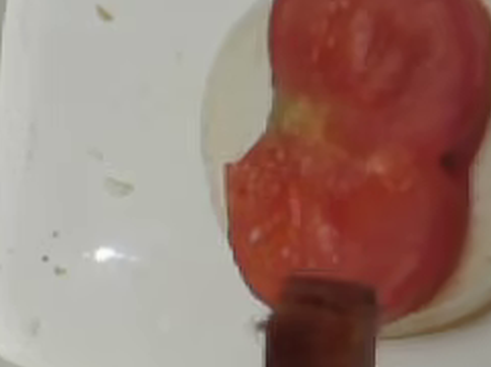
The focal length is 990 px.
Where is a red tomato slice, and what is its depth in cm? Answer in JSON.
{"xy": [378, 222], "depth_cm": 22.6}
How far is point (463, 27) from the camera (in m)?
0.214
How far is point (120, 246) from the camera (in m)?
0.287
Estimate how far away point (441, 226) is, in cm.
22.2
